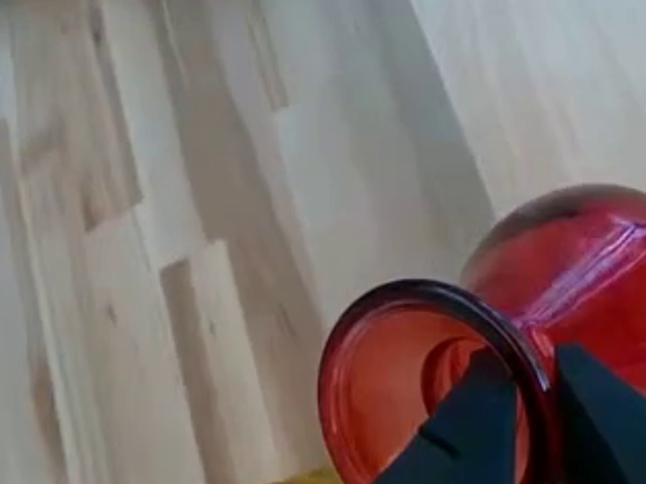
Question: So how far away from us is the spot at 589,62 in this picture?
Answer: 21.3 centimetres, roughly.

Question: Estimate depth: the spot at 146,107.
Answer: The depth is 39.1 centimetres.

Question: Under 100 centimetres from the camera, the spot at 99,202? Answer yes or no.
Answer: yes

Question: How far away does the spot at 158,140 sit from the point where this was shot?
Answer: 38.2 centimetres or so.

